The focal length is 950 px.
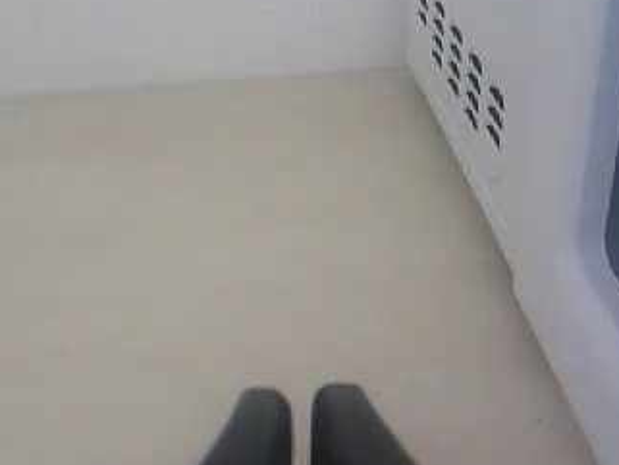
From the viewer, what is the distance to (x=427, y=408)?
15.39 inches

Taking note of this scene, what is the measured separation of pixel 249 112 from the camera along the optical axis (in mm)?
638

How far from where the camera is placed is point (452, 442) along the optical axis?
1.226 feet

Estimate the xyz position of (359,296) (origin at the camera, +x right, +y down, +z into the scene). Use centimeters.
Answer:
(2.4, 3.1, 45.9)

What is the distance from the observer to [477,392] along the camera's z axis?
0.398 meters

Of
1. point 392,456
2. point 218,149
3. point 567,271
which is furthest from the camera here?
point 218,149

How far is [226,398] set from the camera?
1.310 feet

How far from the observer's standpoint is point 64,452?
0.376 m

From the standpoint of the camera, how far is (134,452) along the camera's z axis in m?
0.373

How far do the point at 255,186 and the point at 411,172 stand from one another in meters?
0.093

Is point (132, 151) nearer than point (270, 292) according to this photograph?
No

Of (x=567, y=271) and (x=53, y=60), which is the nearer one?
(x=567, y=271)

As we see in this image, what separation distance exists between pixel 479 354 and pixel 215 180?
0.688ft

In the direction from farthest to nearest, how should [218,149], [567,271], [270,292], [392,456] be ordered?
[218,149] > [270,292] > [567,271] > [392,456]

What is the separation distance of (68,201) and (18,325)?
116 millimetres

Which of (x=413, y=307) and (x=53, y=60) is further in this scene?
(x=53, y=60)

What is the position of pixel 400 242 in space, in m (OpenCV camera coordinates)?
(0.048, 0.005, 0.497)

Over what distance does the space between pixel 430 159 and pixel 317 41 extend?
13.8cm

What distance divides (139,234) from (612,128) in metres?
0.273

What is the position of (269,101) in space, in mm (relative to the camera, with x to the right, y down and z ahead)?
(-28, -91, 655)

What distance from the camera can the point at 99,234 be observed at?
1.686ft

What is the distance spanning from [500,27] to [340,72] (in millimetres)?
269

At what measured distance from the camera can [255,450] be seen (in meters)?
0.096
